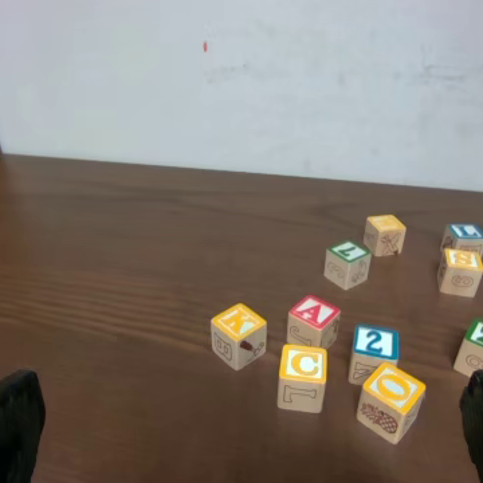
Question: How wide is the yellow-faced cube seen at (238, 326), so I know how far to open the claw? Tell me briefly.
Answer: Approximately 45 mm.

